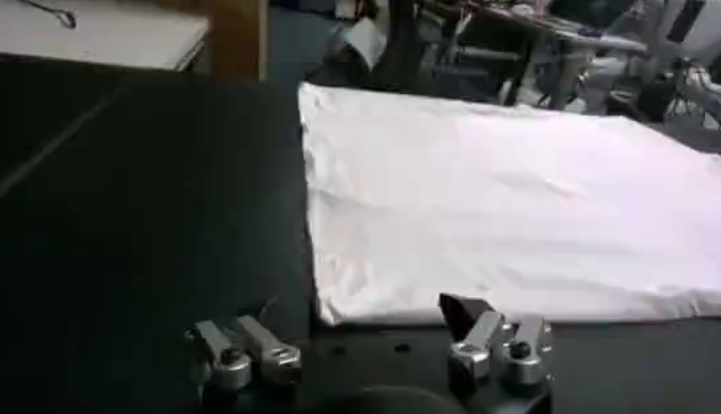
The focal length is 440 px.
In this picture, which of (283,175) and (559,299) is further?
(283,175)

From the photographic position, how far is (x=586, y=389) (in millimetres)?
271

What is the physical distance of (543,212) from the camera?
0.446m

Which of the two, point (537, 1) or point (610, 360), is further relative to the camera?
point (537, 1)

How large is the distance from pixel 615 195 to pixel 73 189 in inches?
21.63

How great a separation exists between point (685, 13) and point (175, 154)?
2.182 meters

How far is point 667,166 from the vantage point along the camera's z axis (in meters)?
0.603

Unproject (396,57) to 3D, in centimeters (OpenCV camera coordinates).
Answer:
(14.2, -59.7, 175.3)

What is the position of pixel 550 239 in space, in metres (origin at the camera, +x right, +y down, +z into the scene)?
(0.171, 0.029, 0.403)

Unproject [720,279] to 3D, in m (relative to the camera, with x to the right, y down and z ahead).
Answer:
(0.305, 0.061, 0.385)

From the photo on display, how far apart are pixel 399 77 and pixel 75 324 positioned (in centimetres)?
164.7

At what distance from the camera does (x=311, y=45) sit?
453.5 centimetres

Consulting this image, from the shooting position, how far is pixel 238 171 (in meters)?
0.433

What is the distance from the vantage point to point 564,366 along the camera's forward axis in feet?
0.927

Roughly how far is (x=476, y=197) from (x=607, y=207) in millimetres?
145

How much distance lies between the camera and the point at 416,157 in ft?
1.696

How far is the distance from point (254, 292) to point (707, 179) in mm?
596

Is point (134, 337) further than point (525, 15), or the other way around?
point (525, 15)

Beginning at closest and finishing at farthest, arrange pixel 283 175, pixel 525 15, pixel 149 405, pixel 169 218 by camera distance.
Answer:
1. pixel 149 405
2. pixel 169 218
3. pixel 283 175
4. pixel 525 15

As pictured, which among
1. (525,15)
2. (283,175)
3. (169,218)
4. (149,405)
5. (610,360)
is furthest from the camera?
(525,15)

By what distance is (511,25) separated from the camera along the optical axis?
203.9 centimetres

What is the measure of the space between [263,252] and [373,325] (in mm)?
105

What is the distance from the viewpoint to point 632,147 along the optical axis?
0.646 meters
